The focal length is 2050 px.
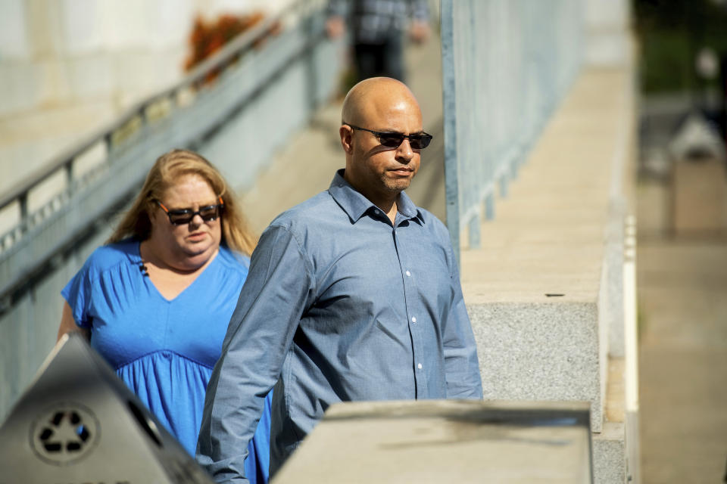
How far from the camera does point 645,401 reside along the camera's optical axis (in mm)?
18281

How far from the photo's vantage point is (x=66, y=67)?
23.3m

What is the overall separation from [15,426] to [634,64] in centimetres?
3418

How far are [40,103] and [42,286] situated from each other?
950 cm

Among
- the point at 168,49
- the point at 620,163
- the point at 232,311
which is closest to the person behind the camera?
the point at 232,311

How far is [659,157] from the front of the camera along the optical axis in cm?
6384

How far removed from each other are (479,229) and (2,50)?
1234 cm

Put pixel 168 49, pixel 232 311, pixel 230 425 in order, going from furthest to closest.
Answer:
pixel 168 49
pixel 232 311
pixel 230 425

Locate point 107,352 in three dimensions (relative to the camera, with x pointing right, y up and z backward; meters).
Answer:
(-0.90, -0.39, -7.25)

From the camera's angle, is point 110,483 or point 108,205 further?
point 108,205

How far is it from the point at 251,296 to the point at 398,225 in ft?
1.87

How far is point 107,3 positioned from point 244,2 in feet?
18.5

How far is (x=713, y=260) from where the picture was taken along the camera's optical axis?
31.5m

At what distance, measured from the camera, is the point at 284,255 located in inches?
208

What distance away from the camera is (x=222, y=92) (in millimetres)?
19297

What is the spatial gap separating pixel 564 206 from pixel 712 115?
188 ft

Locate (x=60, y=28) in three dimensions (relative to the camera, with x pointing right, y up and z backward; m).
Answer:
(-3.41, 2.41, -23.08)

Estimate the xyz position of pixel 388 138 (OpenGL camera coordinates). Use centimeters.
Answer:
(7, 28, -554)

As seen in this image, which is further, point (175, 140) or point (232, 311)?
point (175, 140)

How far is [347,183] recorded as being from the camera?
5727 mm

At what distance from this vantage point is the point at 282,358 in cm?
530

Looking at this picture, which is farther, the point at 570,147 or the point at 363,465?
the point at 570,147

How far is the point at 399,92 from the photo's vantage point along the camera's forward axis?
5.61 meters
